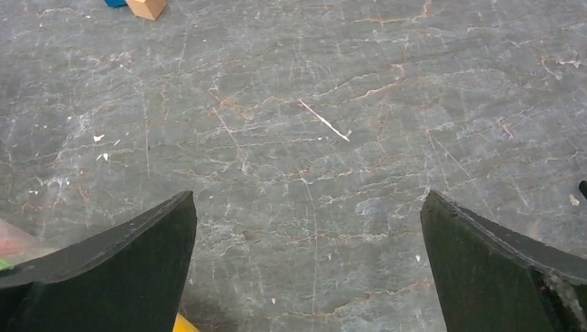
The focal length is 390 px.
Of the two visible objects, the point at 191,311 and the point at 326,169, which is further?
the point at 326,169

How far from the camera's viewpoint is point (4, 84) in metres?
0.45

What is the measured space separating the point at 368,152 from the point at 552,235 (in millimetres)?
167

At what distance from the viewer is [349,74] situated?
1.310 ft

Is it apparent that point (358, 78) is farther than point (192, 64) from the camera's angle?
No

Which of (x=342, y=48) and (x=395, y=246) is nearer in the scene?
(x=395, y=246)

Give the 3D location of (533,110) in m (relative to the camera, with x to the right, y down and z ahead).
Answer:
(0.228, -0.053, 0.357)

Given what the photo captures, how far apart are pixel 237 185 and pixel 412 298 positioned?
0.18 meters

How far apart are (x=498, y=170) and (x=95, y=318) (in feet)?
1.12

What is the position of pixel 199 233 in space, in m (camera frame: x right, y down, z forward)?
(-0.083, 0.059, 0.351)

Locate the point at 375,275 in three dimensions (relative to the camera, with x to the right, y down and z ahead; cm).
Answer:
(6.7, 8.9, 31.6)

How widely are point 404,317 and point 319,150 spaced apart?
0.527 feet

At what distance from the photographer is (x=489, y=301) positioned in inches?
3.60

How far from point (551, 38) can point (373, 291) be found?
0.32m

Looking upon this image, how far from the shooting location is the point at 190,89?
0.42m

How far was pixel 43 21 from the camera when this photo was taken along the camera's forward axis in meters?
0.49

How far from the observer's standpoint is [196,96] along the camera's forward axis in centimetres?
41.1

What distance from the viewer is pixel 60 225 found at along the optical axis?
0.37 metres

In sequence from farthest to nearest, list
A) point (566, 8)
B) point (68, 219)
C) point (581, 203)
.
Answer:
point (566, 8), point (68, 219), point (581, 203)

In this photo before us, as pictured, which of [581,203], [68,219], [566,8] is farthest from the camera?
[566,8]

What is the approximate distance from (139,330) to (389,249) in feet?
0.83

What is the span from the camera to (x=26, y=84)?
17.64 inches

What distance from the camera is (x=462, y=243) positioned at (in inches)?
4.19
